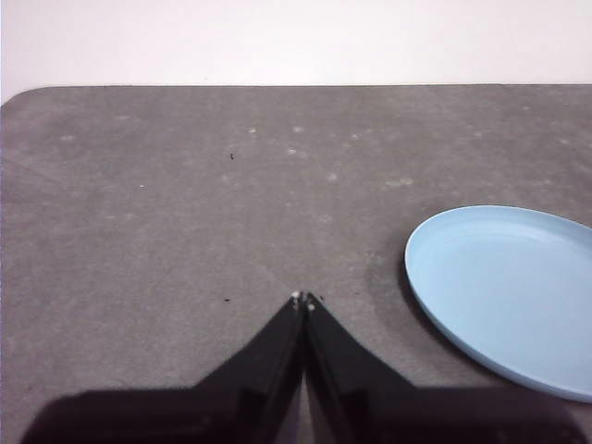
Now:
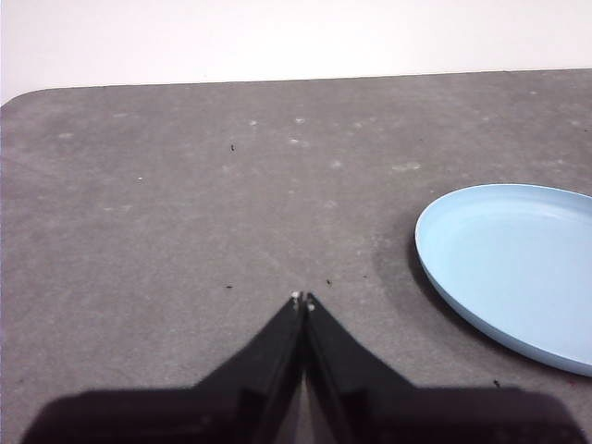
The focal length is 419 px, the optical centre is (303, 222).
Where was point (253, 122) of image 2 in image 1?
[253, 130]
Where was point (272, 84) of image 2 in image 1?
[271, 90]
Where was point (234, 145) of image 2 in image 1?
[233, 154]
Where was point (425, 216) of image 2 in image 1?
[416, 235]
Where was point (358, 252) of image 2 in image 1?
[351, 269]
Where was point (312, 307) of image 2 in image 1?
on the gripper
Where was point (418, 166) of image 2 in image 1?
[411, 181]
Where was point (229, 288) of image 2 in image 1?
[228, 301]
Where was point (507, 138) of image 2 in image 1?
[498, 155]
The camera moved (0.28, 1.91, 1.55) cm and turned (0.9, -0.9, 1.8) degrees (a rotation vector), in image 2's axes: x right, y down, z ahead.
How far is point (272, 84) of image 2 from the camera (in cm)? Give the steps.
In image 1: (271, 90)
Lens distortion: small
With the camera's turn undone = (271, 90) rotated by (-0.9, 0.9, -1.8) degrees = (274, 98)
Shift in y = 98 - 84 = 14 px
Pixels from centre = 98 - 222 = -124 px
Depth = (focal length * move down - pixels from centre * move ahead) / shift = (419 * 1.91 - (-124) * 1.55) / 14 = (800.29 - (-192.2)) / 14 = 992.49 / 14 = 70.9 cm
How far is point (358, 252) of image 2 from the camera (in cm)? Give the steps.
In image 1: (351, 269)
Lens distortion: small
With the camera's turn undone = (351, 269) rotated by (-0.9, 0.9, -1.8) degrees = (359, 274)
Shift in y = 274 - 252 = 22 px
Pixels from centre = 274 - 222 = 52 px
Depth = (focal length * move down - pixels from centre * move ahead) / shift = (419 * 1.91 - 52 * 1.55) / 22 = (800.29 - 80.6) / 22 = 719.69 / 22 = 32.7 cm
